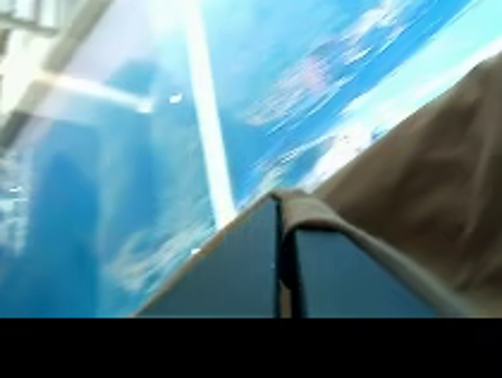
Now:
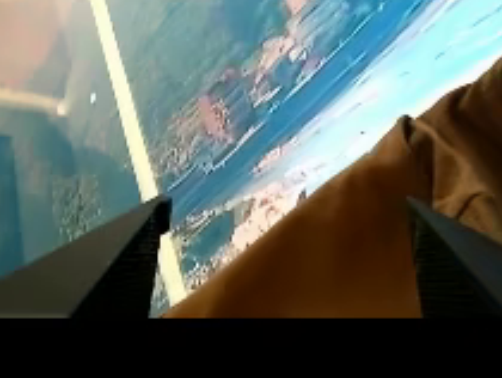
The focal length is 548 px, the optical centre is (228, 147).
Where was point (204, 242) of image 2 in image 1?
[297, 168]
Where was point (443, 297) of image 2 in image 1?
on the gripper
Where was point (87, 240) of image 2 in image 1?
on the gripper
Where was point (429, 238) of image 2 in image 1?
on the gripper
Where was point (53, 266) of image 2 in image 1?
on the gripper
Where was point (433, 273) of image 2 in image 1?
on the gripper
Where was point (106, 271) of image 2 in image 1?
on the gripper
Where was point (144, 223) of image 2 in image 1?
on the gripper
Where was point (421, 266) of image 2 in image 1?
on the gripper
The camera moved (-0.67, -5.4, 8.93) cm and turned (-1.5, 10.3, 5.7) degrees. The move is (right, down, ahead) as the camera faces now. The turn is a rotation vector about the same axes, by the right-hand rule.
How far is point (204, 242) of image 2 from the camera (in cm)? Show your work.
Match in image 1: (297, 168)
Lens distortion: small
With the camera's turn undone = (297, 168) rotated by (1.5, -10.3, -5.7) degrees = (199, 152)
Parallax in y = 152 − 242 = -90 px
Pixels from centre = 152 − 147 = 5 px
Depth = (focal length × move down − pixels from centre × move ahead) / parallax = (548 × (-5.4) − 5 × 8.93) / (-90) = (-2959.2 − 44.65) / (-90) = -3003.85 / (-90) = 33.4 cm
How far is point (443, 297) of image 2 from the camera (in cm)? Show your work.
Match in image 1: it moves with the camera, so can't triangulate
Depth by eye ≈ 13.6 cm
